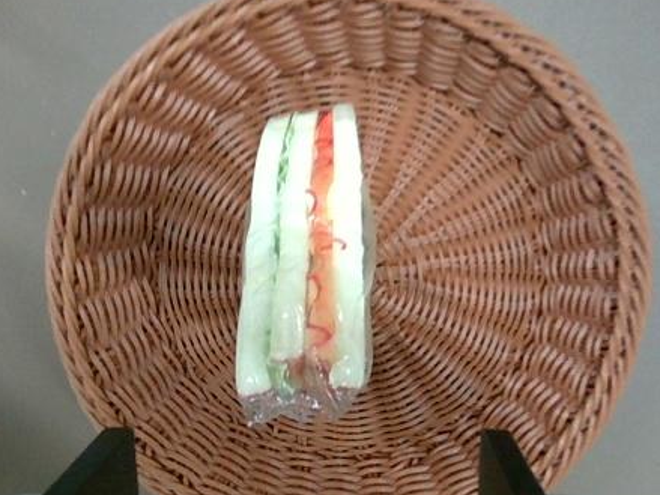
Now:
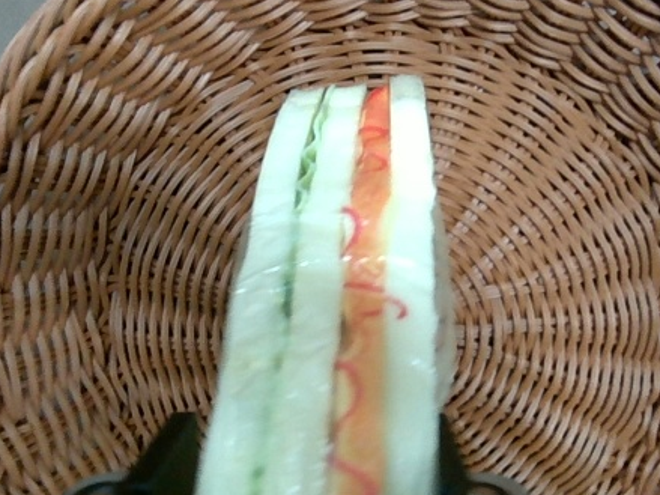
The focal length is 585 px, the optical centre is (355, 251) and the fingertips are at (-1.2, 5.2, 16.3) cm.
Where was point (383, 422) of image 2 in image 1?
[334, 302]
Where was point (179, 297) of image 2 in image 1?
[205, 262]
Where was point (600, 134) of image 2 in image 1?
[480, 131]
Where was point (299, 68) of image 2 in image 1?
[274, 102]
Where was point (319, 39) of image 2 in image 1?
[286, 82]
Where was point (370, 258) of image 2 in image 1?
[323, 217]
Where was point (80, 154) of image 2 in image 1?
[135, 170]
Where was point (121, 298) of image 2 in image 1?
[165, 266]
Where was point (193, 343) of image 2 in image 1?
[216, 293]
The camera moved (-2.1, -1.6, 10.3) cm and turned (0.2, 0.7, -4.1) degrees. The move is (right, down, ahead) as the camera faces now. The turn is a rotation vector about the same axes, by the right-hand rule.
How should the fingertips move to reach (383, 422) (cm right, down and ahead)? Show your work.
In image 1: (334, 302)
Lens distortion: small
With the camera's turn undone = (334, 302) rotated by (-0.2, -0.7, 4.1) degrees = (323, 302)
Disparity in y = 302 - 422 = -120 px
Pixels from centre = 302 - 251 = 51 px
Depth = (focal length * move down - pixels from centre * move ahead) / disparity = (585 * (-1.6) - 51 * 10.3) / (-120) = (-936 - 525.3) / (-120) = -1461.3 / (-120) = 12.2 cm
Right of the camera = (x - centre x) * depth / focal length = (383 - 355) * 12.2 / 585 = 0.6 cm
Down from the camera = (y - centre y) * depth / focal length = (422 - 251) * 12.2 / 585 = 3.6 cm
From the fingertips = (right, down, depth) - fingertips = (0.6, 3.6, 12.2) - (-1.2, 5.2, 16.3) = (1.8, -1.6, -4.1) cm
Between the fingers? no
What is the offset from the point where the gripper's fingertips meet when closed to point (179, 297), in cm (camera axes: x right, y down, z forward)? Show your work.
In image 1: (205, 262)
Lens distortion: small
With the camera's turn undone = (205, 262) rotated by (-0.2, -0.7, 4.1) degrees = (197, 253)
Disparity in y = 253 - 297 = -44 px
Pixels from centre = 253 - 251 = 2 px
Depth = (focal length * move down - pixels from centre * move ahead) / disparity = (585 * (-1.6) - 2 * 10.3) / (-44) = (-936 - 20.6) / (-44) = -956.6 / (-44) = 21.7 cm
Right of the camera = (x - centre x) * depth / focal length = (179 - 355) * 21.7 / 585 = -6.5 cm
Down from the camera = (y - centre y) * depth / focal length = (297 - 251) * 21.7 / 585 = 1.7 cm
From the fingertips = (right, down, depth) - fingertips = (-6.5, 1.7, 21.7) - (-1.2, 5.2, 16.3) = (-5.3, -3.5, 5.4) cm
Between the fingers? no
